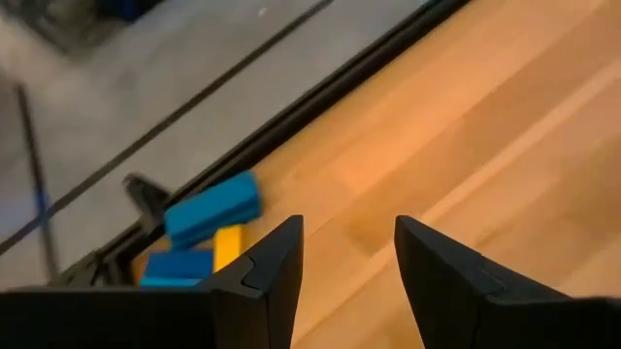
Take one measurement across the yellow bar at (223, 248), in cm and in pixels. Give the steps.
Actual size ≈ 2.6 cm
Edge pixels: (213, 248), (241, 248)
Apparent size = 241 - 213 = 28 px
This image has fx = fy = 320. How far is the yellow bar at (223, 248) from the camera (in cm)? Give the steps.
Depth = focal length * actual size / apparent size = 320 * 2.6 / 28 = 29.7 cm
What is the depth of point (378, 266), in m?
0.25
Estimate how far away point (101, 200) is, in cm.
153.3
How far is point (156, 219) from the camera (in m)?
0.29
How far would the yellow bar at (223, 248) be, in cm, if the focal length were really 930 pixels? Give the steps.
Depth = focal length * actual size / apparent size = 930 * 2.6 / 28 = 86.4 cm
